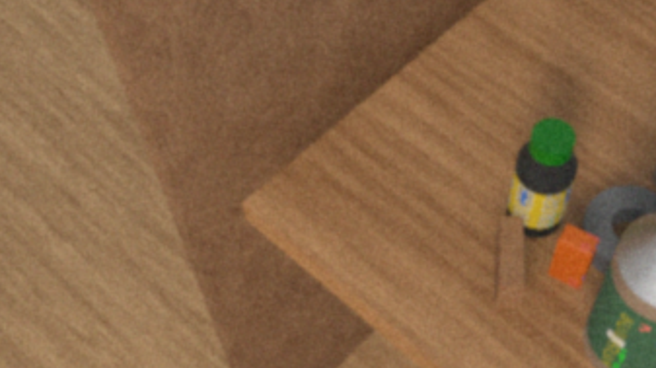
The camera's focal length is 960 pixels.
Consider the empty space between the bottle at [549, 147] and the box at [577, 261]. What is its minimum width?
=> 20 millimetres.
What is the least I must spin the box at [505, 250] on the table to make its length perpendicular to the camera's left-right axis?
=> 10 degrees.
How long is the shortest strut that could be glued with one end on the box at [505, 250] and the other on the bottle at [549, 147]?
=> 5 millimetres.
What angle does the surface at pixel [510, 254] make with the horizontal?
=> 1 degree.
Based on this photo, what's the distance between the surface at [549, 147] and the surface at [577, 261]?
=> 85 millimetres.
